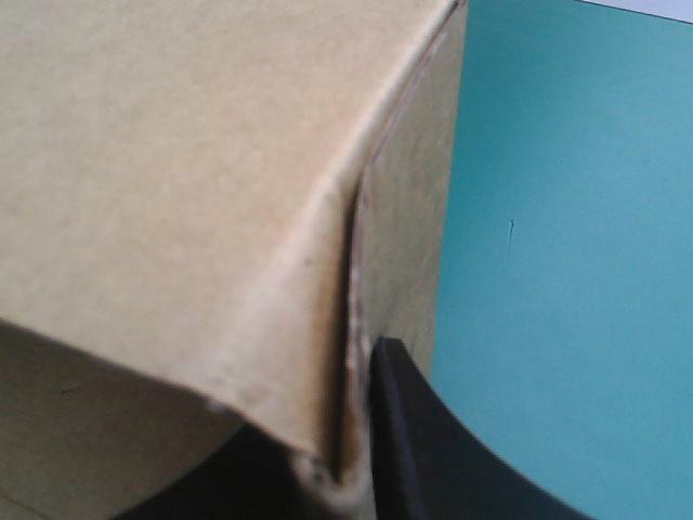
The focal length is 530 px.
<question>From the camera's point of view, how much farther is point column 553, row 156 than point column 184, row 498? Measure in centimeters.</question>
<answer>25.4 cm</answer>
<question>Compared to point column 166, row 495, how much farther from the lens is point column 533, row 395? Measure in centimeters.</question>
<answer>17.5 cm</answer>
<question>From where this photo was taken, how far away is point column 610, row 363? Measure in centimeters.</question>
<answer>24.2 cm</answer>
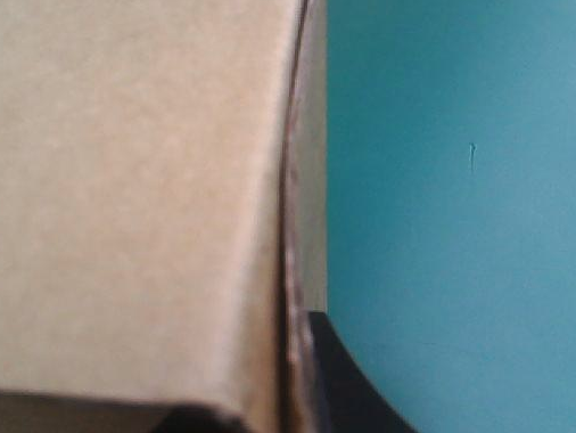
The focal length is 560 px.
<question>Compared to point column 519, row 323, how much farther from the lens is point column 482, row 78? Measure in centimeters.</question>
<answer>6.7 cm</answer>
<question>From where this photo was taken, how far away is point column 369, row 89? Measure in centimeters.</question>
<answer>31.5 cm</answer>
